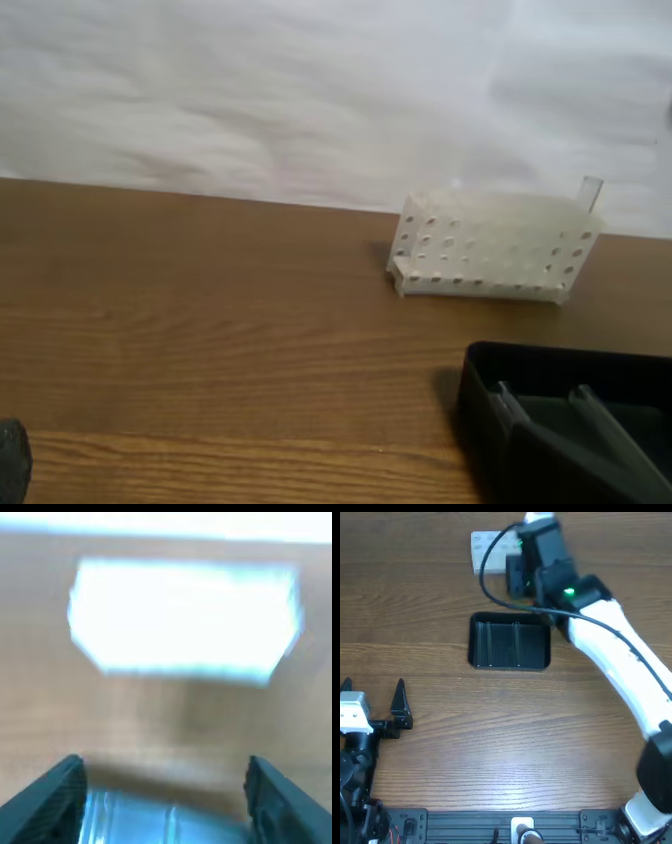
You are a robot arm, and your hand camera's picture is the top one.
my fingertips and the rack @ (491, 249): how far apart? Round it. Tell me briefly.
The rack @ (491, 249) is 43 cm away.
